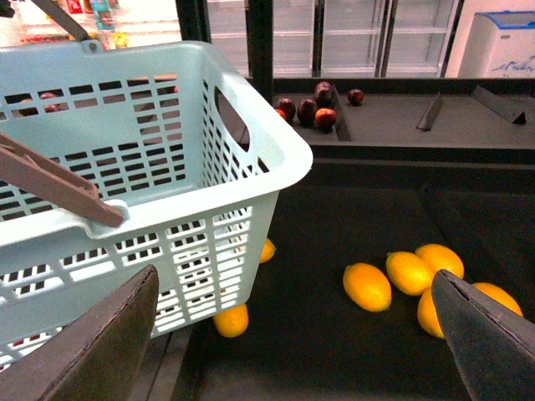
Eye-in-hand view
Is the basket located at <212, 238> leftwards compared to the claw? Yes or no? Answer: yes
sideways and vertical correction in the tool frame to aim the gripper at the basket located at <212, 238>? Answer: 4.6 centimetres left / 6.4 centimetres down
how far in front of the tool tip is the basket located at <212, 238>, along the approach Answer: approximately 10.8 centimetres
